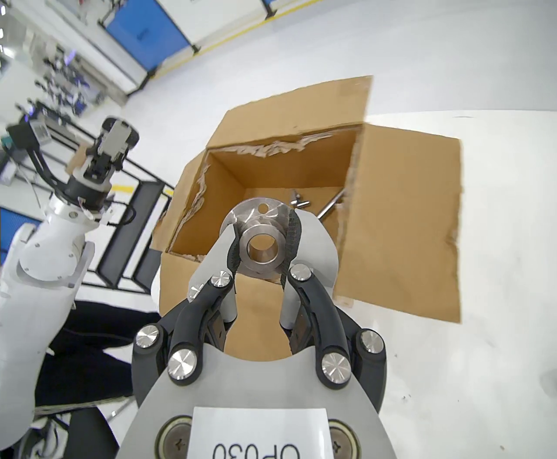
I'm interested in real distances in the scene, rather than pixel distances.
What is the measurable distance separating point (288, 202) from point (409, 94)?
3.957 ft

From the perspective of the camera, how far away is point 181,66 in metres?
3.072

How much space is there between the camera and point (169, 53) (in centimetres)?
317.9

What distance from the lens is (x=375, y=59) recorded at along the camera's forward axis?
1317 mm

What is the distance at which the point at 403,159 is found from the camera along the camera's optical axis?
249 mm

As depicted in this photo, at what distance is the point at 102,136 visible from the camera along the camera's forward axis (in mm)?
345

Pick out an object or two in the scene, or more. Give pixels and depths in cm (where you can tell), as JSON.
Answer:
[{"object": "rod", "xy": [327, 208], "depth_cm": 41.2}, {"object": "fitting", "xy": [300, 201], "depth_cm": 45.9}, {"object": "bored hub", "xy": [251, 216]}]

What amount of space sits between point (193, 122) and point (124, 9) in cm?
230.6

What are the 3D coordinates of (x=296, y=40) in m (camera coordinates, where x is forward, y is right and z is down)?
(1.862, 0.294, -1.707)

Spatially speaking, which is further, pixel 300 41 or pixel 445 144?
pixel 300 41

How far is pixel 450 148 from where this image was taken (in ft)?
0.795

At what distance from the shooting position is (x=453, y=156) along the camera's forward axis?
23.9cm

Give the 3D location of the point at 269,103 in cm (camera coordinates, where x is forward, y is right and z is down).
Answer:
(40.7, 0.5, -23.6)

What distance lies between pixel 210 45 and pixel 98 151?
3.541 metres

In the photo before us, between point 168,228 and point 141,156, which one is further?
point 141,156

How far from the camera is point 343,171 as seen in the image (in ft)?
1.238

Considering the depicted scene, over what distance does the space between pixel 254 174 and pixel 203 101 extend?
2250mm

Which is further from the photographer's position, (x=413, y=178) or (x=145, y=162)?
(x=145, y=162)
